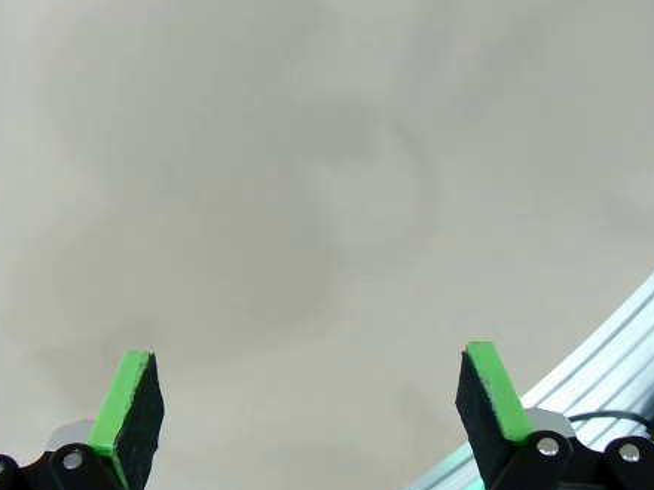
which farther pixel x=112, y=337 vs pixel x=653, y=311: pixel x=653, y=311
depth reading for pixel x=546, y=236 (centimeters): 30.2
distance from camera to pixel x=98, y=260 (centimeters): 30.6
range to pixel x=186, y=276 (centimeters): 30.7
